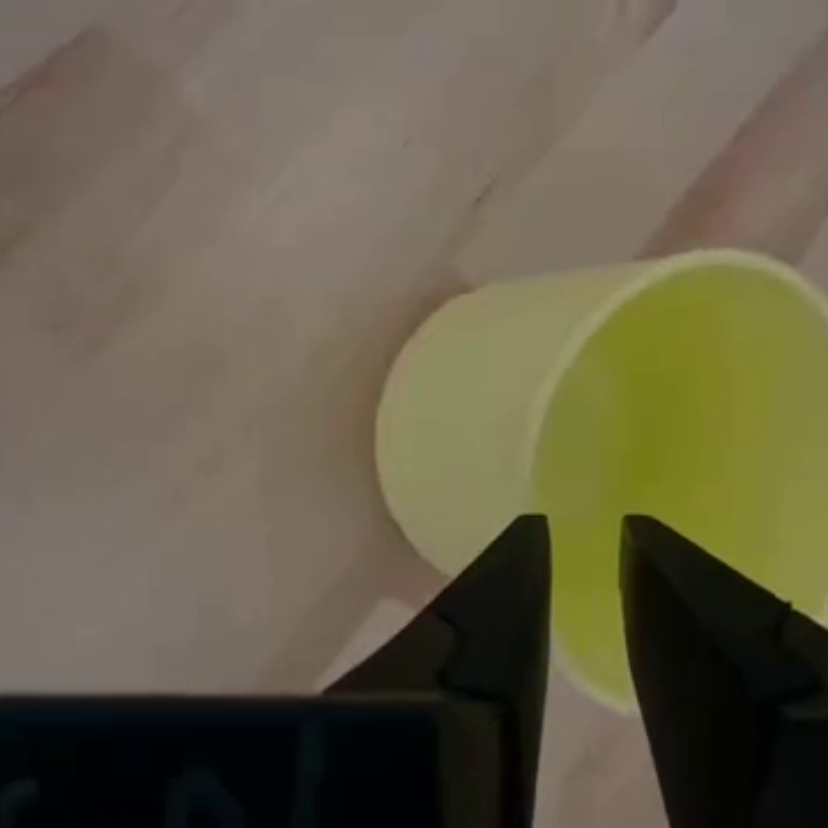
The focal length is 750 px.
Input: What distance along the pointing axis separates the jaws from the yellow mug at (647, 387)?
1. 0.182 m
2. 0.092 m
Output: 2
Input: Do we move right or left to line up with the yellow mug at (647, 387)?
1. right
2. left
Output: 1
